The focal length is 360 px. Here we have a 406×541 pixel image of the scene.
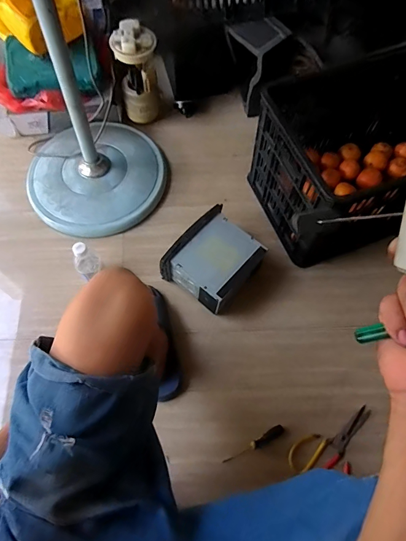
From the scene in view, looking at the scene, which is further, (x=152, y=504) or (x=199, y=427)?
(x=199, y=427)

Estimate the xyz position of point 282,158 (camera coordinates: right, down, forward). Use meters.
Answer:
(0.178, -0.250, 0.854)

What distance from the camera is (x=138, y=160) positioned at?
1049 mm

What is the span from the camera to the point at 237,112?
3.867 feet

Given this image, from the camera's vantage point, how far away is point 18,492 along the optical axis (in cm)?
34.4

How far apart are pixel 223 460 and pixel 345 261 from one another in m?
0.555

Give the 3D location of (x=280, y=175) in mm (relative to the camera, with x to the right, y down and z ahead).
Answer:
(184, -222, 898)

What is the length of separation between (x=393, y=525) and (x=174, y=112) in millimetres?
1163

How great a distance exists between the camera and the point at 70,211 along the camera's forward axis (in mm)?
973

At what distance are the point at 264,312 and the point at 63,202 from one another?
2.011 feet

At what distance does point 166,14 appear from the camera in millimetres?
986

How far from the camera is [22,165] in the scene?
1.103 meters

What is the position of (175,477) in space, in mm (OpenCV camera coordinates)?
(-58, 435, 704)

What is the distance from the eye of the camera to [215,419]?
79.6 cm

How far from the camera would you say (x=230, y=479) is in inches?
28.32

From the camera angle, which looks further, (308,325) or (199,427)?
(308,325)

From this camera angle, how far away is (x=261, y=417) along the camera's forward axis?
798 millimetres

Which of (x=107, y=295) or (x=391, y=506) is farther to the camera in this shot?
(x=107, y=295)

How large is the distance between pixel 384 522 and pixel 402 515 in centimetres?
1.7

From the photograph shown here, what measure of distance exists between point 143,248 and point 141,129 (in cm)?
40.1

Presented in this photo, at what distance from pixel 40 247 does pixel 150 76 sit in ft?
1.854

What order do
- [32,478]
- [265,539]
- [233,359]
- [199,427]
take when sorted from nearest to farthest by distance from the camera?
[32,478]
[265,539]
[199,427]
[233,359]

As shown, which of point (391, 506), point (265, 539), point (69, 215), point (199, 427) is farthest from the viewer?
point (69, 215)
